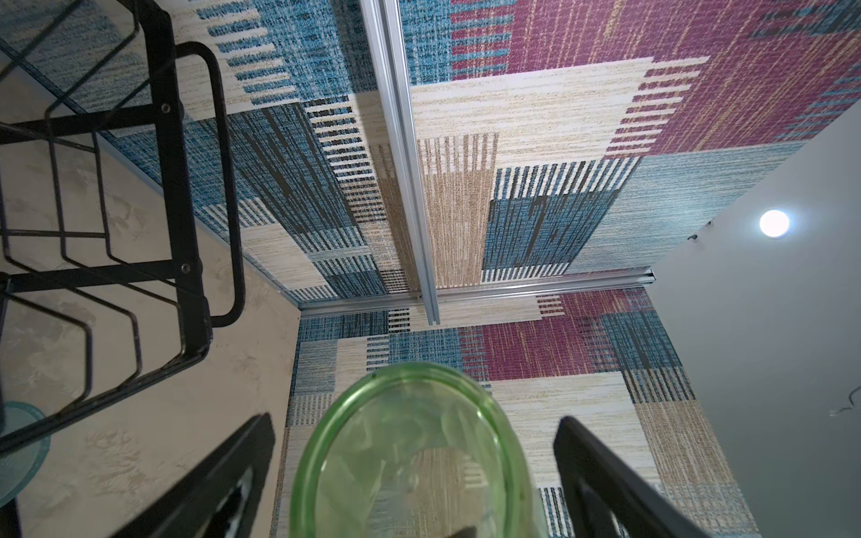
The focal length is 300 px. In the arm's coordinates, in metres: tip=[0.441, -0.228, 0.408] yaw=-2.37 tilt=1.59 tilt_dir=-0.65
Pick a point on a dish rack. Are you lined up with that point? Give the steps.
Dish rack: at (177, 271)
Spot straight below the gripper: left of the image
Gap right in the image ≈ -0.035 m, ignoring height (the point only appears right of the landing spot because of the viewpoint)
Gap up in the image ≈ 0.108 m
Image right, in the arm's axes = (cos(yaw), sin(yaw)) = (cos(-2.37), sin(-2.37)) = (-0.717, -0.697)
Image up, in the arm's axes = (-sin(yaw), cos(yaw)) = (0.697, -0.717)
Move = gap right × image right + gap up × image up = -0.035 × (-0.717, -0.697) + 0.108 × (0.697, -0.717) = (0.100, -0.053) m
Target = tip + move = (0.441, -0.228) + (0.100, -0.053) = (0.541, -0.281) m
Length of the move = √(0.100² + (-0.053)²) = 0.113 m
Lined up (within 0.02 m)? 0.113 ≥ 0.02, so no
